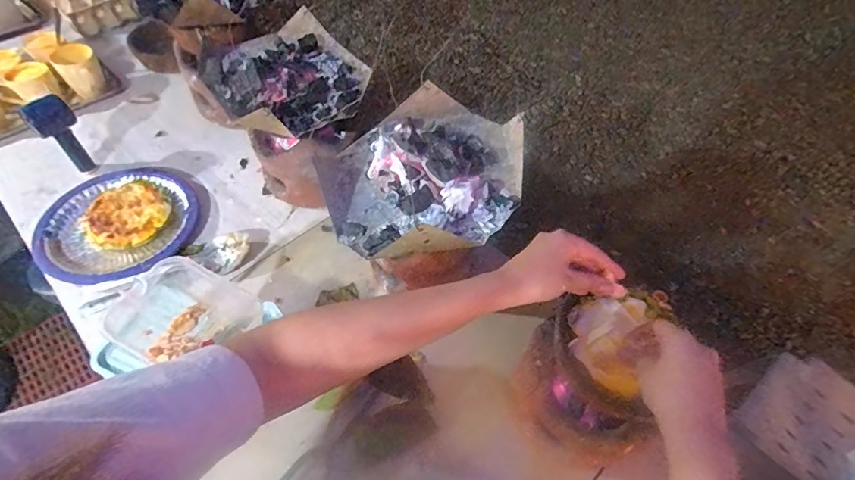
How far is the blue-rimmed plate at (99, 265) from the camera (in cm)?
78.1
